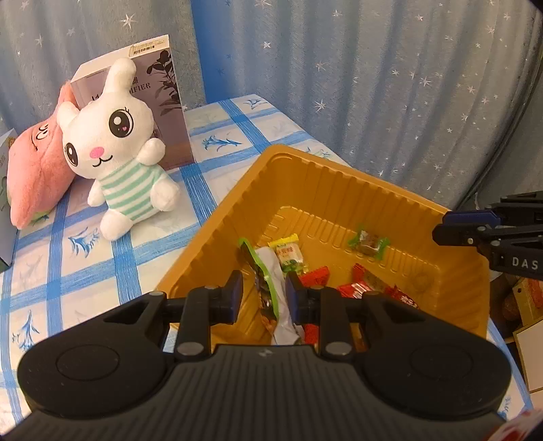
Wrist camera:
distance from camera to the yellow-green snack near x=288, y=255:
9.9 inches
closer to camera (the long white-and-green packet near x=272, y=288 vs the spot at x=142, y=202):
The long white-and-green packet near x=272, y=288
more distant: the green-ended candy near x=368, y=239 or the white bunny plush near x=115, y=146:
The green-ended candy
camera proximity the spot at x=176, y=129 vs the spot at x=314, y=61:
The spot at x=176, y=129
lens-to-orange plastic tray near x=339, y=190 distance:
10.4 inches
